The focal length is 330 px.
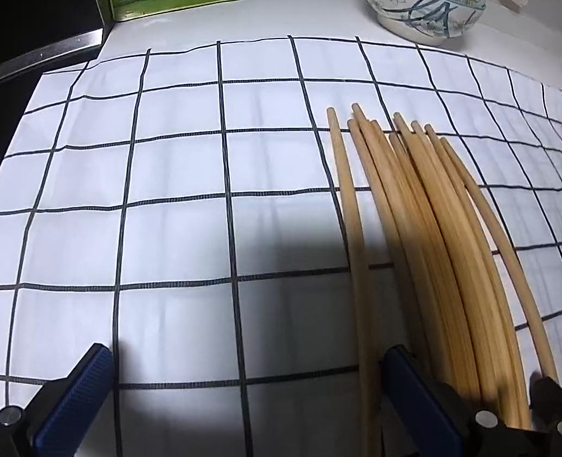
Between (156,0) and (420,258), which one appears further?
(156,0)

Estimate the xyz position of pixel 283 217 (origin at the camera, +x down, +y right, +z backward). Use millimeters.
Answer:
(-5, 1, -141)

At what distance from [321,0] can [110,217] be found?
0.294 m

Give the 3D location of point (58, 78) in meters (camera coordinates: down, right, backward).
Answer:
(-0.106, -0.145, -0.170)

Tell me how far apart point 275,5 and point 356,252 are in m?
0.258

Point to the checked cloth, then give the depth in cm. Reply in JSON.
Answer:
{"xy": [167, 243], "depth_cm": 13.0}

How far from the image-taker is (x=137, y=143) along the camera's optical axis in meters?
0.154

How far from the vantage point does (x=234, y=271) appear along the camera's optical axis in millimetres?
127

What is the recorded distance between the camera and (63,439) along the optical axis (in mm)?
58

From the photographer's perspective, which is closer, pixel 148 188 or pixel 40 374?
pixel 40 374

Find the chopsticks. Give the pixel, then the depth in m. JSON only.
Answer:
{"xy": [437, 243], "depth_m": 0.140}

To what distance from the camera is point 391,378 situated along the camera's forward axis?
0.101 metres

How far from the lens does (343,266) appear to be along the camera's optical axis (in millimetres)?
132

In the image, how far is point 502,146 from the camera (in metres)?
0.184

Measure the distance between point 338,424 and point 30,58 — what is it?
35.5 centimetres

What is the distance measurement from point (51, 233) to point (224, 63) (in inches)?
5.41

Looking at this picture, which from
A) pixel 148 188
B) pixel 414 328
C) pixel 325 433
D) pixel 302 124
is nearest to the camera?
pixel 325 433

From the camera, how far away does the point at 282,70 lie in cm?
18.5

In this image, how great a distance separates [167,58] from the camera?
0.605 ft
